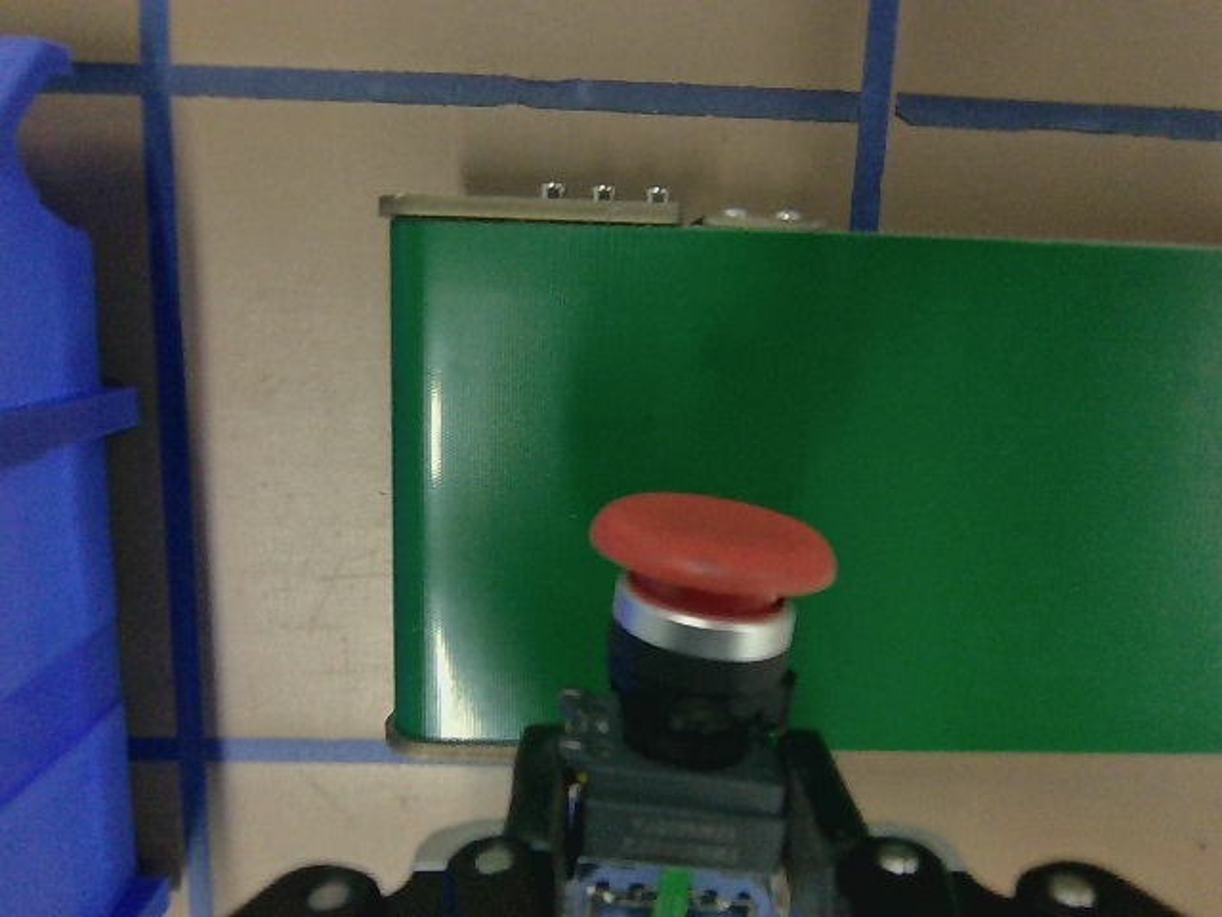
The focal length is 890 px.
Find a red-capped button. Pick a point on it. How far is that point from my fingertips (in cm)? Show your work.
Where the fingertips would meet: pixel (684, 779), depth ~ 16.0 cm
Red-capped button: pixel (684, 543), depth ~ 13.7 cm
Forward = object depth - fingertip depth = 13.7 - 16.0 = -2.3 cm
Right of the fingertips ~ -0.2 cm
Down from the fingertips ~ -4.5 cm
Straight-line distance = sqrt(forward**2 + right**2 + down**2) = sqrt((-2.3)**2 + (-0.2)**2 + (-4.5)**2) = 5.1 cm
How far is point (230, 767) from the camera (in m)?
0.342
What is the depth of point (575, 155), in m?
0.300
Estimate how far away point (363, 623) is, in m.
0.332
